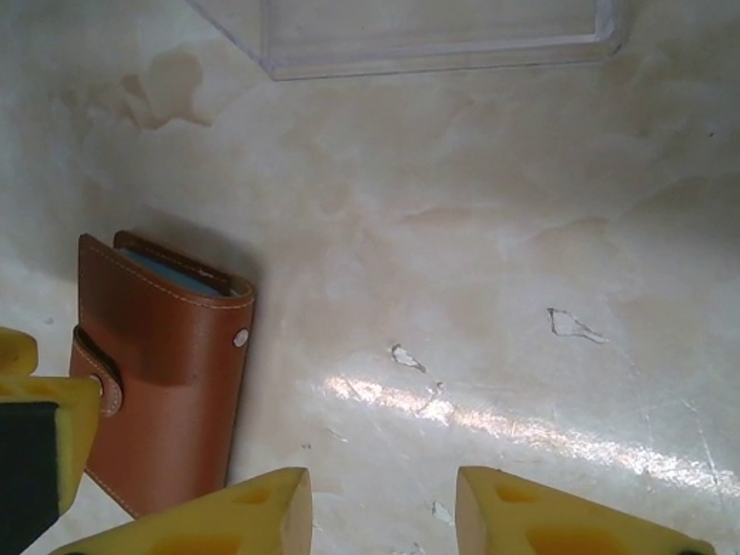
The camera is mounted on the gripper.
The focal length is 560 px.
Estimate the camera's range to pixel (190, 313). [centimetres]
Depth: 18.4 centimetres.
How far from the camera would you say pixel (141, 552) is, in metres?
Maybe 0.066 metres.
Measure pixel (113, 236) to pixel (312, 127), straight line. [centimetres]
10.6 centimetres
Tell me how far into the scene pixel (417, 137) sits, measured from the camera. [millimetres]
About 165 millimetres.
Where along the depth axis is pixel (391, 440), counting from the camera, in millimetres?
189 millimetres from the camera.
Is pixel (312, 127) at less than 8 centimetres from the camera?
no
